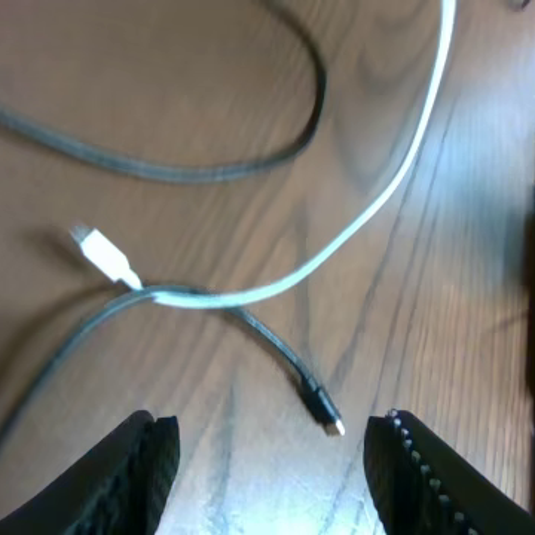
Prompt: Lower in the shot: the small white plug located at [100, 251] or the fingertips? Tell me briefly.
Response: The fingertips are lower in the shot.

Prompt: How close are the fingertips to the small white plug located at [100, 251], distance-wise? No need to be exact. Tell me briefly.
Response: About 15 cm straight-line.

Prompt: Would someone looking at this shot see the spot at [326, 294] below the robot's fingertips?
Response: No.

